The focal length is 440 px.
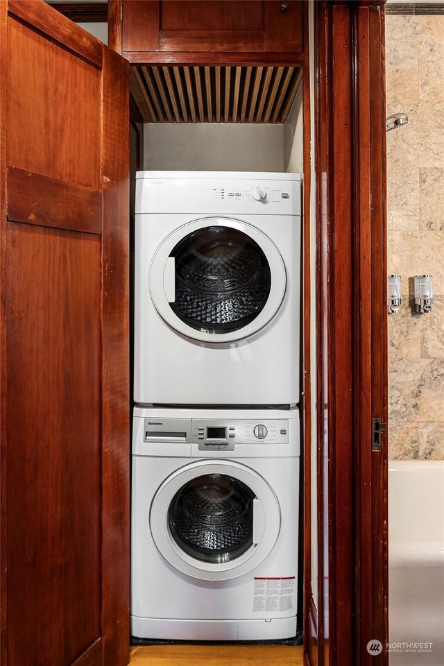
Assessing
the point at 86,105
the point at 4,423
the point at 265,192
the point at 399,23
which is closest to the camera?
the point at 4,423

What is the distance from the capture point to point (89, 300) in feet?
4.63

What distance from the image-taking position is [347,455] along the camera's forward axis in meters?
1.25

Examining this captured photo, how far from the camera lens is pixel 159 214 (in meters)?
1.65

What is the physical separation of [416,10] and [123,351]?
2.12m

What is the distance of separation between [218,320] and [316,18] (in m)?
1.04

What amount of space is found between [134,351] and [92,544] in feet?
2.22

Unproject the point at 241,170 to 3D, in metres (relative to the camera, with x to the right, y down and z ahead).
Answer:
(0.10, -0.86, 2.33)

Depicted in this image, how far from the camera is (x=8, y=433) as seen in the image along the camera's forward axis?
1153 millimetres

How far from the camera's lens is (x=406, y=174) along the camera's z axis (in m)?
2.15

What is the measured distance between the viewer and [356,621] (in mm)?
1234

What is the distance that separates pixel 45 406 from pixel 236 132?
1.76 metres

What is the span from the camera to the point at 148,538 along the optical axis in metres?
1.65

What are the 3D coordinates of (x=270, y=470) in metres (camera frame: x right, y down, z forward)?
(0.18, 0.51, 1.65)

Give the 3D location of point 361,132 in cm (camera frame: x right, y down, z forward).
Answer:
(38, -55, 121)

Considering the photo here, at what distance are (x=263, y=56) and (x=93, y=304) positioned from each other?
1.08 meters

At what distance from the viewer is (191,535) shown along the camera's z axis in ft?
5.59

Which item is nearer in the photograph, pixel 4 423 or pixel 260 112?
pixel 4 423

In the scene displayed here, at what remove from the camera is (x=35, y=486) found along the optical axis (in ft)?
4.05

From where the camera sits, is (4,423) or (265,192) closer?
(4,423)

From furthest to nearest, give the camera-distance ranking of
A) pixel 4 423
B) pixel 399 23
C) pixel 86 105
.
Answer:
pixel 399 23 > pixel 86 105 > pixel 4 423

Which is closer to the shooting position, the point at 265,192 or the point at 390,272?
the point at 265,192

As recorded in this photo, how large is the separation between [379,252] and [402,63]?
1.49 metres
